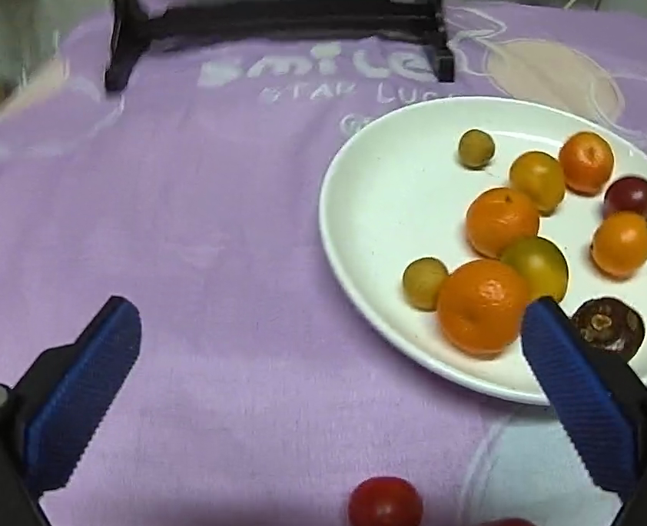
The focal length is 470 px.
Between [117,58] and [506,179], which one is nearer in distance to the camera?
[506,179]

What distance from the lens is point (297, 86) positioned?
406mm

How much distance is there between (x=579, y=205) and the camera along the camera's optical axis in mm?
303

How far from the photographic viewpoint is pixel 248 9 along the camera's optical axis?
1.472 ft

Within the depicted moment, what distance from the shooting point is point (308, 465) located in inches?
7.97

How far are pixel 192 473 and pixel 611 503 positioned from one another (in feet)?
0.64

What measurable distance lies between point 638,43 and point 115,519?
723 mm

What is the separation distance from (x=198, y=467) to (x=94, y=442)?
0.174 feet

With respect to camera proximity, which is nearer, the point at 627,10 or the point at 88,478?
the point at 88,478

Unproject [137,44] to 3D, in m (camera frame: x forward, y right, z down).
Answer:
(0.457, -0.212, -0.235)

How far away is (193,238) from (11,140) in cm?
22.4

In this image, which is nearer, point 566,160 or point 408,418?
point 408,418

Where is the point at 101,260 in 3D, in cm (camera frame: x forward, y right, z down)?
(27.4, -13.8, 0.3)

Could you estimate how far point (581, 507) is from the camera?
0.18 m

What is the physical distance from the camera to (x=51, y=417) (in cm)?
7.0

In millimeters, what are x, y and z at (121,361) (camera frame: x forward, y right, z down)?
(102, -47, 25)

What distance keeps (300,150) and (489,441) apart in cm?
24.4

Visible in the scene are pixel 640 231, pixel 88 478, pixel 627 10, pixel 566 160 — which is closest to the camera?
pixel 88 478

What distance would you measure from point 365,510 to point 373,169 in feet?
0.71

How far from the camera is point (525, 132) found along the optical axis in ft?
1.12

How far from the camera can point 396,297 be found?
25.5 cm

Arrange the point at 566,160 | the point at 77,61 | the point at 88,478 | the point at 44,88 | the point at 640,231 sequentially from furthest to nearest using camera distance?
1. the point at 77,61
2. the point at 44,88
3. the point at 566,160
4. the point at 640,231
5. the point at 88,478

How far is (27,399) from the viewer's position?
7.1 cm
